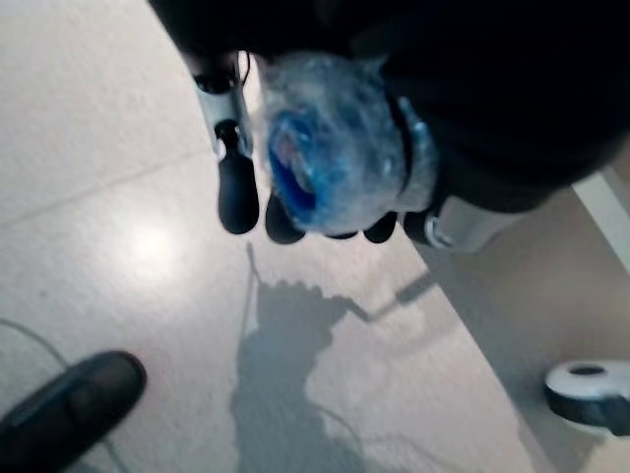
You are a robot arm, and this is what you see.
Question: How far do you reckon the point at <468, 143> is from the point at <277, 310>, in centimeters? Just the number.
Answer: 34.0

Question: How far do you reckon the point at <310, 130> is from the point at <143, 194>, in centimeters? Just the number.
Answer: 36.9

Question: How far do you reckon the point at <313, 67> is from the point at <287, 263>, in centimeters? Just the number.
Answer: 33.2

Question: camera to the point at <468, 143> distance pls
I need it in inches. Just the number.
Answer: 2.5

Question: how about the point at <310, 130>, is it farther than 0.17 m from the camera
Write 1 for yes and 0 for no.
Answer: 0

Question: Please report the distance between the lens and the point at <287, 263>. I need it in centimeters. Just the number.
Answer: 40.0

